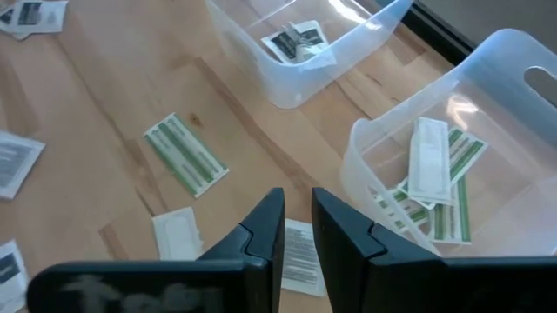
Camera-to-spot at pixel (241,183) range?
[a] 18.7 in
[b] 10.5 in
b
Give me the range from the camera to the spot at pixel (329,19).
[a] 6.7 in
[b] 13.6 in
b
Please report the distance between the lens and the white printed packet at (301,255).
[a] 4.5 in
[b] 9.5 in
[c] 19.9 in
b
Which of the spot at pixel (211,149) or the spot at pixel (352,21) is the shorter distance from the camera?
[a] the spot at pixel (352,21)
[b] the spot at pixel (211,149)
b
Please compute the straight-line distance between the spot at pixel (211,149) and the white printed packet at (301,255).
[a] 16.9 in
[b] 2.8 in
[c] 5.1 in
[d] 9.3 in
c
How far is the spot at pixel (268,176) from where the picture was taken?
[a] 6.7 in
[b] 10.6 in
b
how far away is the spot at pixel (385,27) from the camera in this shot
[a] 2.5 in
[b] 11.4 in
[c] 5.3 in
b
